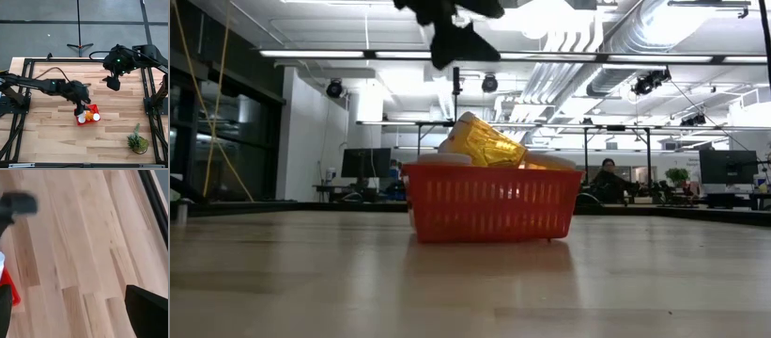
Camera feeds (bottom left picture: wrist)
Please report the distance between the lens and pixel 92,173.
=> 56.9 cm
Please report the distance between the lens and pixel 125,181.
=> 57.9 cm
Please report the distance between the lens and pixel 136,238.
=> 53.9 cm
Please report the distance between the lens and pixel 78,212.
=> 53.1 cm
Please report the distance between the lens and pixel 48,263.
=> 48.2 cm
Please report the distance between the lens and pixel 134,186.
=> 57.9 cm
